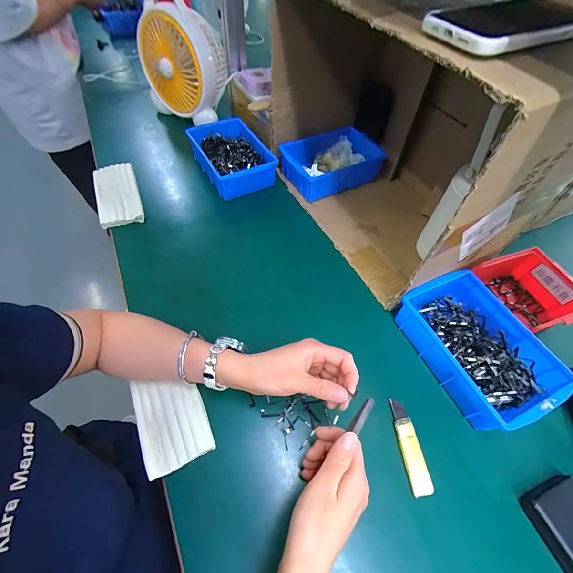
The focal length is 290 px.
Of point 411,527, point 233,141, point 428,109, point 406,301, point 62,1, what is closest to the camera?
point 411,527

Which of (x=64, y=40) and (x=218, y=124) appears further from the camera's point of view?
(x=64, y=40)

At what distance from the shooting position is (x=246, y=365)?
323mm

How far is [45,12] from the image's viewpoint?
110.0 cm

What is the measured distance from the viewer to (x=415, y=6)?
1.087ft

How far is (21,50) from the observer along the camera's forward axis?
0.941m

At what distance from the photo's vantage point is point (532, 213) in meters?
0.437

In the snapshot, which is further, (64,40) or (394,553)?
(64,40)

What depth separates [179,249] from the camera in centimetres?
55.9

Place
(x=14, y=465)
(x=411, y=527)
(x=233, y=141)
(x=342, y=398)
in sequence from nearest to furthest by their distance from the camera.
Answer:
(x=14, y=465) → (x=342, y=398) → (x=411, y=527) → (x=233, y=141)

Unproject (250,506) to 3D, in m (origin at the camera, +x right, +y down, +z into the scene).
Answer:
(-0.040, 0.250, 0.329)

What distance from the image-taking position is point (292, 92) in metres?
0.573

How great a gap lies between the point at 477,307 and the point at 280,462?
1.243 feet

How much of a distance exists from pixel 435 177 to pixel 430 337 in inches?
13.09

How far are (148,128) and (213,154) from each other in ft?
1.034

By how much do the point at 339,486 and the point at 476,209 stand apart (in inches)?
12.29

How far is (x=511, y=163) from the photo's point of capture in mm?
266

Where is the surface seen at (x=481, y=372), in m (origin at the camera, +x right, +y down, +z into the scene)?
(0.264, 0.117, 0.394)

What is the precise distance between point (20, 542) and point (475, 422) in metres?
0.459

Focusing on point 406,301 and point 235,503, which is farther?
point 406,301

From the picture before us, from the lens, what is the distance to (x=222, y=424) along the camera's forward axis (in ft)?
1.229

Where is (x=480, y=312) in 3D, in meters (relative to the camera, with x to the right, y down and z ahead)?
(0.306, 0.041, 0.459)

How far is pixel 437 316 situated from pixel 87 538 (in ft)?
1.585
